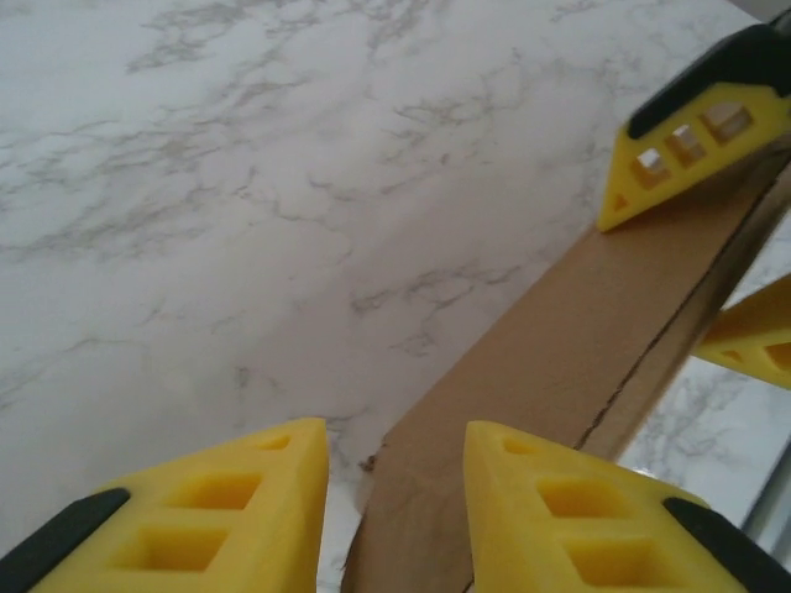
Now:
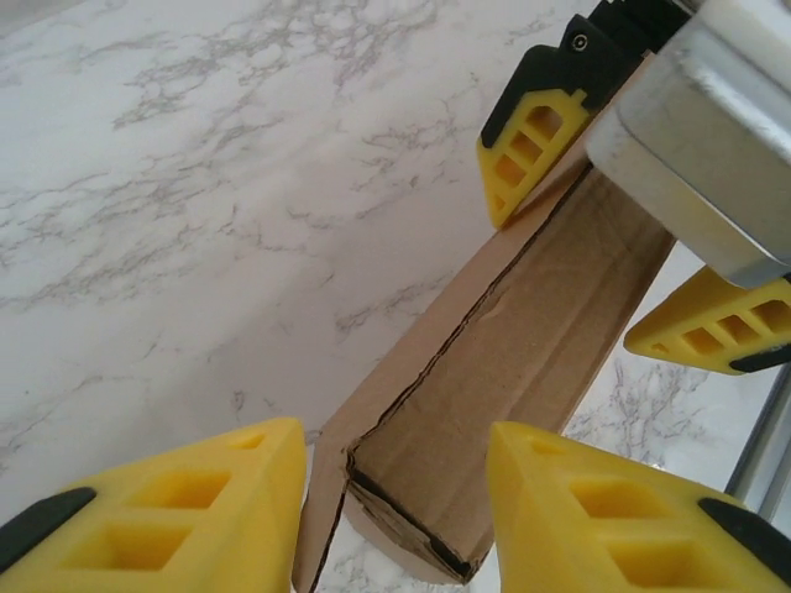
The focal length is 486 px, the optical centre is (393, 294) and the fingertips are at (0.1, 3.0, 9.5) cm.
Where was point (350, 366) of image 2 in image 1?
[363, 351]
